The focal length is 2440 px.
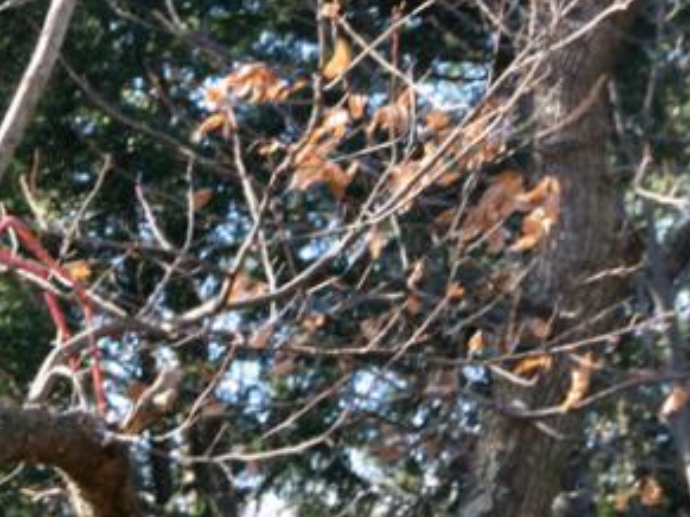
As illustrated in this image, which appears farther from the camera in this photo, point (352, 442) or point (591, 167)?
point (352, 442)

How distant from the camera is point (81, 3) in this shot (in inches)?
472

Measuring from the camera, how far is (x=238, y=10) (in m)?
12.6

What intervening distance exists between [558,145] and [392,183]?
198 centimetres

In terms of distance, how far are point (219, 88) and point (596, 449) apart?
311 inches

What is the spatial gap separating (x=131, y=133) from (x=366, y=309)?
57.4 inches

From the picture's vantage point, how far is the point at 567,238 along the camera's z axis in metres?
7.77

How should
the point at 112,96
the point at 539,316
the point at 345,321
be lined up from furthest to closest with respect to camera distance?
the point at 112,96 → the point at 345,321 → the point at 539,316

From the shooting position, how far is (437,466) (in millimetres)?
13006

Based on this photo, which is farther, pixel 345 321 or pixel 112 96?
pixel 112 96

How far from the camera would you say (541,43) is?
629 centimetres

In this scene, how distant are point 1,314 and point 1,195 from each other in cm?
74

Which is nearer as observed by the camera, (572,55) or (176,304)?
(572,55)

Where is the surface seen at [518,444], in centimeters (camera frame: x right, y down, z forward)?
(53, 58, 781)

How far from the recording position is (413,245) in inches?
491

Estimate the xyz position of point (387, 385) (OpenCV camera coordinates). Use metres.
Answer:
(0.19, 0.59, 11.44)

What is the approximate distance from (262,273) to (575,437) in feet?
10.0

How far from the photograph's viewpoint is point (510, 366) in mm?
8017

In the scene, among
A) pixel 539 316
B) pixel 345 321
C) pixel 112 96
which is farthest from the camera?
pixel 112 96

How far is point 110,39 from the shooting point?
1218cm

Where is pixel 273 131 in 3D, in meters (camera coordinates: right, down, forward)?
(-0.35, -0.62, 12.01)

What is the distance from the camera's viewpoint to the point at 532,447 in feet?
25.6

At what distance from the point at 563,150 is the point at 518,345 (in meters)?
0.74
